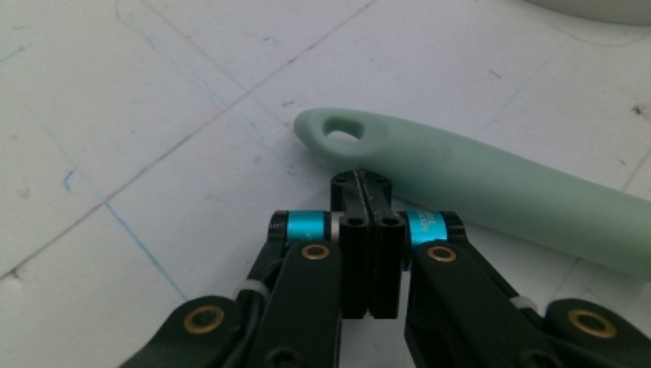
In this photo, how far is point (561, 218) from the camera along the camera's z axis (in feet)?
0.29

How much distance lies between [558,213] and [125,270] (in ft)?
0.42

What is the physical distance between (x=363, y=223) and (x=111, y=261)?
0.09m

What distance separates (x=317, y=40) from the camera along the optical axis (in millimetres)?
146

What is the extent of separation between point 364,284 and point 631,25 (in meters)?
0.18

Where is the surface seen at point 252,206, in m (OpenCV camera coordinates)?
(-0.025, 0.008, 0.116)

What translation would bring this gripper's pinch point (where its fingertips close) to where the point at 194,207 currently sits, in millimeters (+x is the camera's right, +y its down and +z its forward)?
(-55, 1, 2)

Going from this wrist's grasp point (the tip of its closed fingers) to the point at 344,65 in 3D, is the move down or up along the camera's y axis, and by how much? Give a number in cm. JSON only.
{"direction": "up", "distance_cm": 5.8}

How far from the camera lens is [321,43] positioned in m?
0.14

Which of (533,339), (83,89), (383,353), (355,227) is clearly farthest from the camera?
(83,89)

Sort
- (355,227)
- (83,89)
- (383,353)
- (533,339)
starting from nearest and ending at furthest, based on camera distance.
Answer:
1. (533,339)
2. (355,227)
3. (383,353)
4. (83,89)

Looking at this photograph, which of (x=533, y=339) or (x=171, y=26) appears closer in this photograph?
(x=533, y=339)

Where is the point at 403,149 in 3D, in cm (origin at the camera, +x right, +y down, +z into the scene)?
(2.1, -0.9, 8.9)

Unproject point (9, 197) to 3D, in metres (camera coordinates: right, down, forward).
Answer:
(-0.110, 0.005, 0.116)

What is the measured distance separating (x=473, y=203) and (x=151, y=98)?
0.406 feet

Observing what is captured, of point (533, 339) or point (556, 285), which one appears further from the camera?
point (556, 285)

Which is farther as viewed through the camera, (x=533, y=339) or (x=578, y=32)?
(x=578, y=32)

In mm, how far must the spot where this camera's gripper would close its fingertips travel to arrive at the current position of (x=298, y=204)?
19

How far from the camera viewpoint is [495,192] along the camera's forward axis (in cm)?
8.5

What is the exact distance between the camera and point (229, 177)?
0.12m

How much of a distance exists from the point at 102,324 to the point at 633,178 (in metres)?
0.19

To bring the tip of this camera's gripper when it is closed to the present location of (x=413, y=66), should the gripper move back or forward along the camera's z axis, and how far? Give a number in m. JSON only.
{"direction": "forward", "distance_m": 0.027}

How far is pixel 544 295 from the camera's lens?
0.337ft

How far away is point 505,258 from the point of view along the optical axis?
10.8 cm

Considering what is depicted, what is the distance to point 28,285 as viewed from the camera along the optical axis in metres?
0.10

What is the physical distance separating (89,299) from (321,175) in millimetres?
84

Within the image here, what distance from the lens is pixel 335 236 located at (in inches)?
2.98
